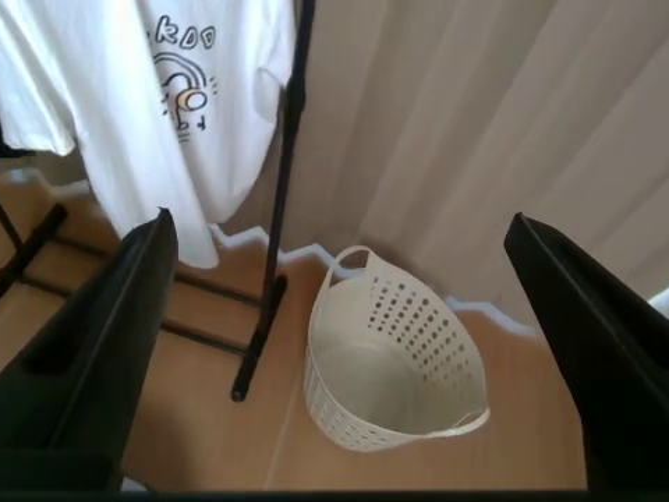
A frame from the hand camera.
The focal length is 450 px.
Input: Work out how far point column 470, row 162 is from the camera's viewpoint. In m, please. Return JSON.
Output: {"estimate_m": 1.037}
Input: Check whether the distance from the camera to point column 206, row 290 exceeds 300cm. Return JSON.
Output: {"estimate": false}
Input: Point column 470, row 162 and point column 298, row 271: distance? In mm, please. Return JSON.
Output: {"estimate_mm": 620}
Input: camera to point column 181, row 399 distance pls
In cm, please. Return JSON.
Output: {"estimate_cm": 109.9}
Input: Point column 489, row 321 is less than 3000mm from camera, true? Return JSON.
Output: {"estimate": true}
